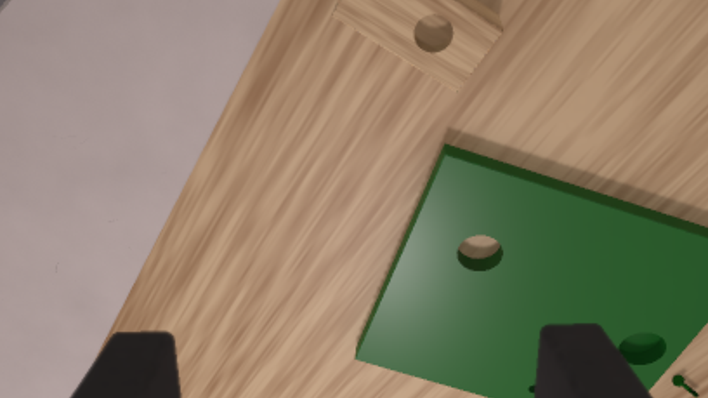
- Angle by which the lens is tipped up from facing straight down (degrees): 34 degrees
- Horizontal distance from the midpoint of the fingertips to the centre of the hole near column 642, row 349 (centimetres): 22.9 centimetres
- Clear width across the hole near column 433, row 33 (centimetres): 1.6 centimetres
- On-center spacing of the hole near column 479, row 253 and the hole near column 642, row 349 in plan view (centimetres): 11.4 centimetres
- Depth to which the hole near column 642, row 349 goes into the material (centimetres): 1.0 centimetres
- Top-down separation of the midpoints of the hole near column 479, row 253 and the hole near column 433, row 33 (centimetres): 12.5 centimetres
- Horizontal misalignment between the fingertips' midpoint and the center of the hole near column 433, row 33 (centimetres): 1.3 centimetres
